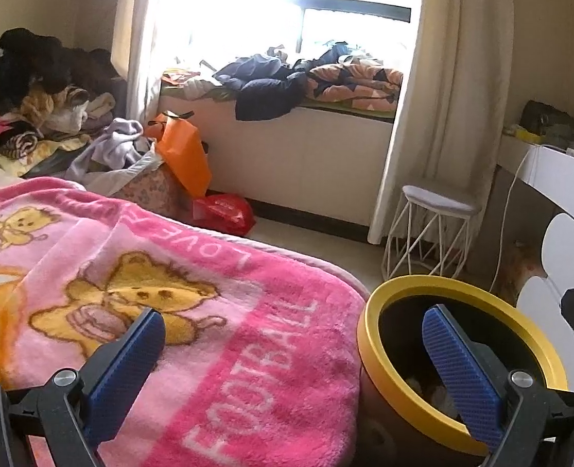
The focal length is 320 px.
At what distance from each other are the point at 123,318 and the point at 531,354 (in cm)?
49.9

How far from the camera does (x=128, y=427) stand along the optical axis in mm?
191

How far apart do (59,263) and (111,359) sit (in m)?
0.373

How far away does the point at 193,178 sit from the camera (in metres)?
1.569

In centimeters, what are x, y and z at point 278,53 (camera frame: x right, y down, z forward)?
(-5.1, -106.7, 166.7)

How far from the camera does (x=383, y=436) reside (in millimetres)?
256

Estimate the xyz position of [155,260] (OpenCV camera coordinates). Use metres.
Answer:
(-0.182, 0.038, 0.410)

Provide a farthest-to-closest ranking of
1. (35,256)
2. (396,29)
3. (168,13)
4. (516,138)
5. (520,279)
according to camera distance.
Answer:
(396,29)
(168,13)
(516,138)
(520,279)
(35,256)

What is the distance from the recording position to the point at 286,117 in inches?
60.59

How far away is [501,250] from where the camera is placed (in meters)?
1.300

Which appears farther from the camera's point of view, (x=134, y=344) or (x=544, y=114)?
(x=544, y=114)

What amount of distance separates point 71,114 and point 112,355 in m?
1.775

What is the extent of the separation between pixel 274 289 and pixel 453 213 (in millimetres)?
902

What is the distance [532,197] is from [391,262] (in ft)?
2.576

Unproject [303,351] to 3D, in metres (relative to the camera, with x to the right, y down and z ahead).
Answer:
(0.017, 0.120, 0.308)

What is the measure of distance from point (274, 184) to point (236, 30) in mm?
1397

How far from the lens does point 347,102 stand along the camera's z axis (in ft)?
4.634

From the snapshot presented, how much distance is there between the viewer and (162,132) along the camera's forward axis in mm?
1467

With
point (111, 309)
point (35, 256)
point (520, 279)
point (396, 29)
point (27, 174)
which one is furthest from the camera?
point (396, 29)

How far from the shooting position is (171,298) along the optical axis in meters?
0.354

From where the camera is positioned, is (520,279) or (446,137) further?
(446,137)

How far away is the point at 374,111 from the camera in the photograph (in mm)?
1388

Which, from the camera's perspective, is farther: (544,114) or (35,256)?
(544,114)
